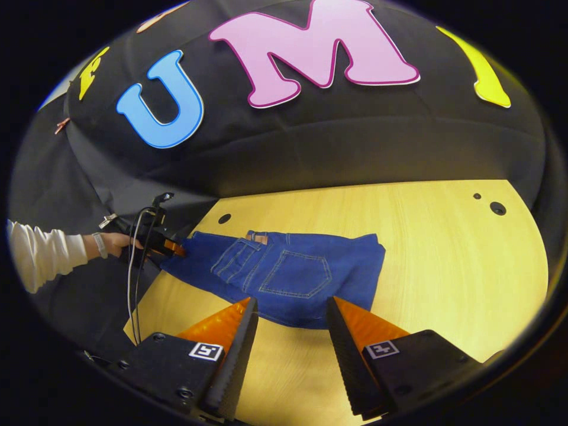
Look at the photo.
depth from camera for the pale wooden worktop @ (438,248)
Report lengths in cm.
29.4 centimetres, roughly.
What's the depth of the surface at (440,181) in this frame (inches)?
Around 16.6 inches.
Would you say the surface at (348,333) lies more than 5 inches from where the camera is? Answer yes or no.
No
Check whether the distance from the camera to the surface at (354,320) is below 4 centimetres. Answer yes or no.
No
